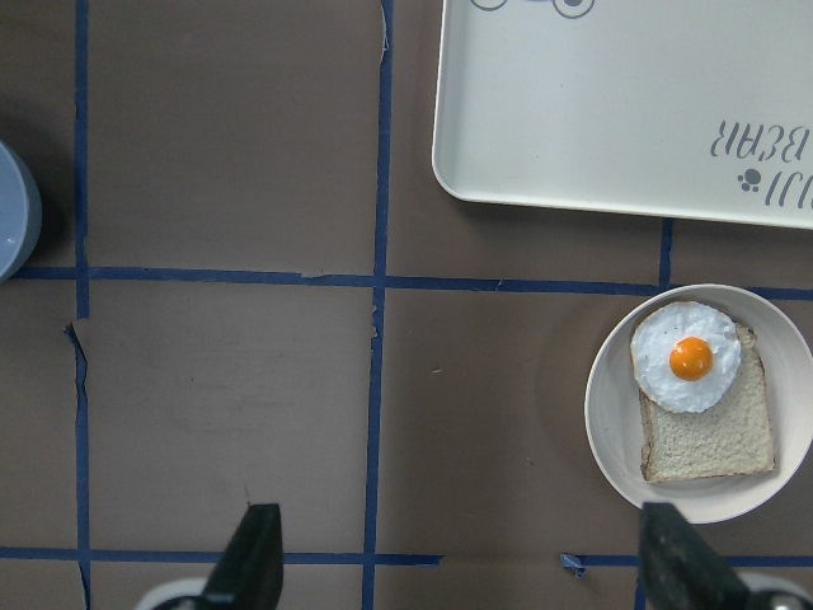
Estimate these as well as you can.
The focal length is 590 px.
[request] Does the plate at 715,498 lie left or right of the jaws?
[reply] right
[request] Would a move to the left bring the gripper in line with the bread? Yes or no?
[reply] no
[request] In the direction the fingers point, how far is the plate at 715,498 ahead of the jaws?
[reply] 32.7 centimetres
[request] What is the remaining forward travel for the fingers to reach the bread?
[reply] 32.5 centimetres
